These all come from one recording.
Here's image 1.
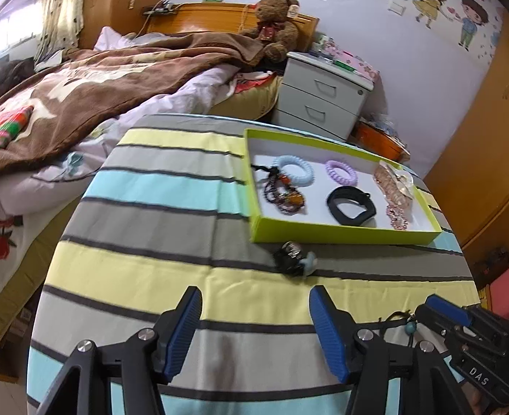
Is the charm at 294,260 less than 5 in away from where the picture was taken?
No.
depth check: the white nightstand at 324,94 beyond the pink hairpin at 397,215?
Yes.
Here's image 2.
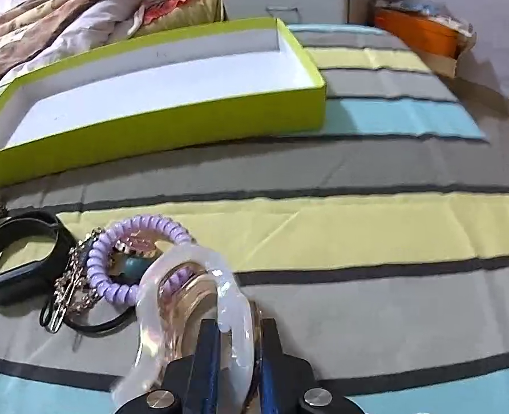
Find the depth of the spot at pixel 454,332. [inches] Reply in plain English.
The spot at pixel 454,332 appears at a camera distance of 5.1 in.
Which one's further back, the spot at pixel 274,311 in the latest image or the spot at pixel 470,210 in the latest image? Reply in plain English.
Comparing the spot at pixel 470,210 in the latest image and the spot at pixel 274,311 in the latest image, the more distant object is the spot at pixel 470,210 in the latest image.
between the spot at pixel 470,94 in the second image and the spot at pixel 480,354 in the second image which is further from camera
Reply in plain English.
Of the spot at pixel 470,94 in the second image and the spot at pixel 480,354 in the second image, the one with the larger depth is the spot at pixel 470,94 in the second image.
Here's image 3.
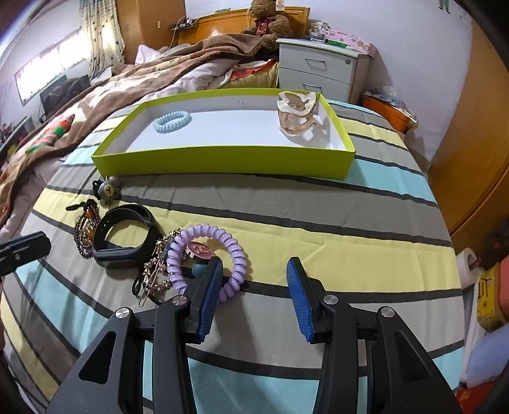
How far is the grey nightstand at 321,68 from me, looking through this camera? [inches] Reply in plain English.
The camera's distance to the grey nightstand at 321,68 comes out to 26.5 in.
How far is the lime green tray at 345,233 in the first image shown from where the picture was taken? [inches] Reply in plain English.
In camera coordinates, the lime green tray at 345,233 in the first image shown has a depth of 7.8 in.
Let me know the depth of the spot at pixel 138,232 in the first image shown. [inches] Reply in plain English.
The depth of the spot at pixel 138,232 in the first image shown is 7.0 in.
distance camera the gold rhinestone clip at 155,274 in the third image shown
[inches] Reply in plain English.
The z-distance from the camera to the gold rhinestone clip at 155,274 in the third image shown is 4.6 in.
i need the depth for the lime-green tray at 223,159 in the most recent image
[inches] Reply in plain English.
The scene depth at the lime-green tray at 223,159 in the most recent image is 6.4 in.
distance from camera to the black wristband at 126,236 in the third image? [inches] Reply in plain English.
The camera's distance to the black wristband at 126,236 in the third image comes out to 5.5 in.
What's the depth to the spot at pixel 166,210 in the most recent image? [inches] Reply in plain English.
Seen from the camera, the spot at pixel 166,210 in the most recent image lies at a depth of 6.1 in.
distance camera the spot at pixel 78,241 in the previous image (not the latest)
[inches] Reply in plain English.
Measured from the camera, the spot at pixel 78,241 in the previous image (not the latest) is 7.0 in away.
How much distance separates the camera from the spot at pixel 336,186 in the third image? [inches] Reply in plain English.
The spot at pixel 336,186 in the third image is at a depth of 6.6 in.
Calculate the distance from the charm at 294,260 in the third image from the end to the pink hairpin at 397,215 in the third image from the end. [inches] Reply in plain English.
Taking depth into account, the charm at 294,260 in the third image from the end and the pink hairpin at 397,215 in the third image from the end are 8.0 in apart.
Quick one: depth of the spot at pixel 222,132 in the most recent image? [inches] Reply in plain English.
The distance from the camera to the spot at pixel 222,132 in the most recent image is 8.6 in.
